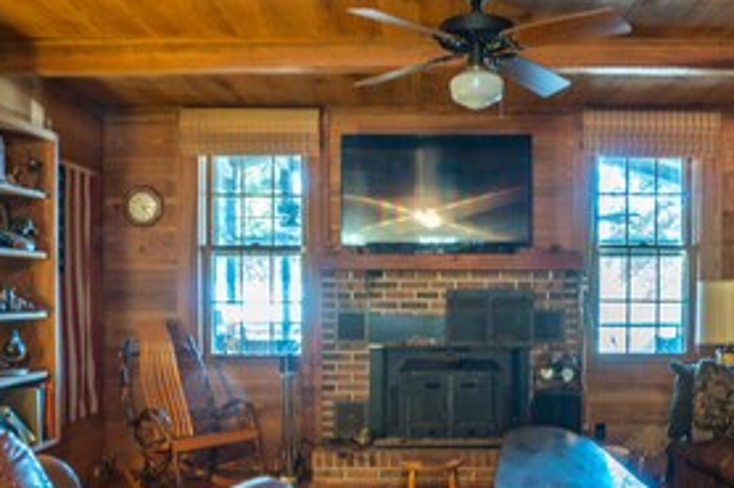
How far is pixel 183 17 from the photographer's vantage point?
3.29 meters

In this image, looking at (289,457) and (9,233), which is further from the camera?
(289,457)

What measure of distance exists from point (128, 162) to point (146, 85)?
70 centimetres

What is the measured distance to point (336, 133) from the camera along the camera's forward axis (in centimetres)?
458

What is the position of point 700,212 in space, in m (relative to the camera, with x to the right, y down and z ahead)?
(2.39, -0.21, 4.22)

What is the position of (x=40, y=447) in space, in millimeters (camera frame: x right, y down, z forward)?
(-1633, 1073, 3454)

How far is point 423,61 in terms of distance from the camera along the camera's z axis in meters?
3.12

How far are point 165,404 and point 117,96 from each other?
2044mm

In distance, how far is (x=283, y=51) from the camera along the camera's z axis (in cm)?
349

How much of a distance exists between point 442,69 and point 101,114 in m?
2.47

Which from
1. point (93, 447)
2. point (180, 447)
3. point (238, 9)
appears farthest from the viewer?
point (93, 447)

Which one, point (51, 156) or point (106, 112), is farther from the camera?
point (106, 112)

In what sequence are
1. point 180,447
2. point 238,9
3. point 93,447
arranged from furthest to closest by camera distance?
point 93,447, point 180,447, point 238,9

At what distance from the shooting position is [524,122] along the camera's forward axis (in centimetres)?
440

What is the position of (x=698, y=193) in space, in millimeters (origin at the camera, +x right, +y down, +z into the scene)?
(2379, -346, 4247)

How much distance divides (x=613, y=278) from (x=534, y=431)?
163 centimetres

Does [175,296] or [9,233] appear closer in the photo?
[9,233]

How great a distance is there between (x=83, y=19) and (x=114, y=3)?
29 cm

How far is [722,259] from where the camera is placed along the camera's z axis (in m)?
4.17

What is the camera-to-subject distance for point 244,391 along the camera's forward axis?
14.9ft

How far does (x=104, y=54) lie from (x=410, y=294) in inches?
88.6

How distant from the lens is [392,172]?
444 centimetres

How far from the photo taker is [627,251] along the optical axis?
4.36 meters
